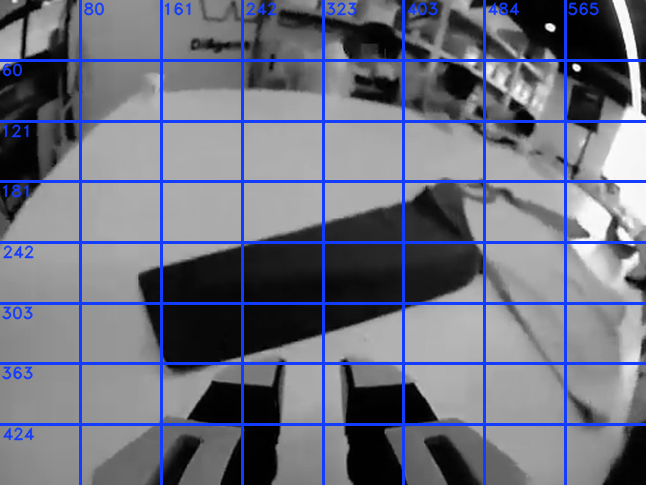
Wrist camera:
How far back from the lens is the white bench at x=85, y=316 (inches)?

Maybe 5.6 in.

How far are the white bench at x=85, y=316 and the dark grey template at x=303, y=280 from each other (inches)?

That's roughly 7.2 in.

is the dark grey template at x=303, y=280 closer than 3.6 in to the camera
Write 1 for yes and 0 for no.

0

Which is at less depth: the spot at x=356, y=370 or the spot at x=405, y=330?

The spot at x=356, y=370 is closest.

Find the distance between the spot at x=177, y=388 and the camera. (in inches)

That's 5.2 in.

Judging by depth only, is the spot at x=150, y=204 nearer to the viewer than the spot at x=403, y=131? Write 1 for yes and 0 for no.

1

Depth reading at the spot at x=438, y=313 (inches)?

Approximately 8.9 in.

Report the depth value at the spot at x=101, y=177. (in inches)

11.1 in, roughly.

